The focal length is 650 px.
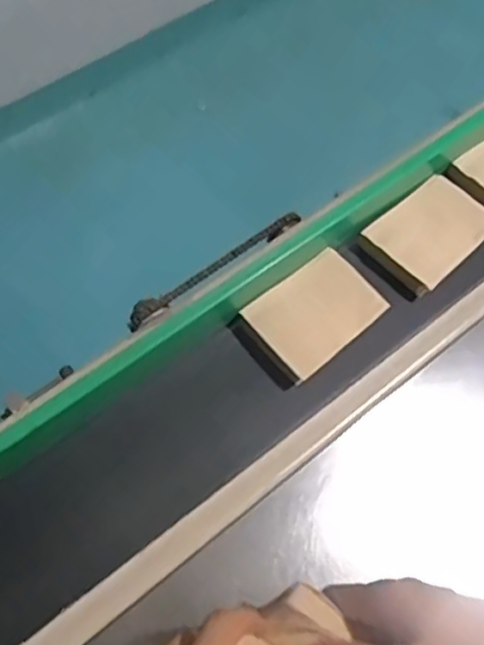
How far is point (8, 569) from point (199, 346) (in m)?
0.245

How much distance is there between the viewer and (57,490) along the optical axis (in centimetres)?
54.2

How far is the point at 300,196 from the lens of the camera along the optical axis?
8.765 feet

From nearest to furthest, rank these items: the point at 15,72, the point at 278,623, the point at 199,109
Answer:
the point at 278,623, the point at 15,72, the point at 199,109

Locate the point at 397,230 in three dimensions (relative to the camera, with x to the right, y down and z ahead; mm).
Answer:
(135, -81, 574)

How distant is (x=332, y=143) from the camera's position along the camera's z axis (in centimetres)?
260.3

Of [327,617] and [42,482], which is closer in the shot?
[327,617]

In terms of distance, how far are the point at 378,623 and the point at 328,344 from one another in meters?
0.206

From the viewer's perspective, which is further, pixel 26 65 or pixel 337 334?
pixel 26 65

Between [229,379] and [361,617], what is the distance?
0.852 feet

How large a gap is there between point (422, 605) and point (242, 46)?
2.290 metres

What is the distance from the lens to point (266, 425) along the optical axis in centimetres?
62.6

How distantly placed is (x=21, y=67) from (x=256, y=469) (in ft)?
4.504

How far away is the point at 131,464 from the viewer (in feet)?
1.889

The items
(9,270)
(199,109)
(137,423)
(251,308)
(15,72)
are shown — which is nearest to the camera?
(251,308)

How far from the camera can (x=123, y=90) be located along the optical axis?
2189 mm

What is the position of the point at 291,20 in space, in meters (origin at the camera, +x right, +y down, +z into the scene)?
(0.186, -1.127, 2.366)

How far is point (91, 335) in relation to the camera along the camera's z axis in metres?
1.403

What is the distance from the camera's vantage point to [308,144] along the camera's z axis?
2.609 m

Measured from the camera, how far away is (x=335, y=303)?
1.784 ft

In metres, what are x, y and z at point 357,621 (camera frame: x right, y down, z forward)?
(0.067, 0.176, 0.407)

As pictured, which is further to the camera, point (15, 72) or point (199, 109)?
point (199, 109)
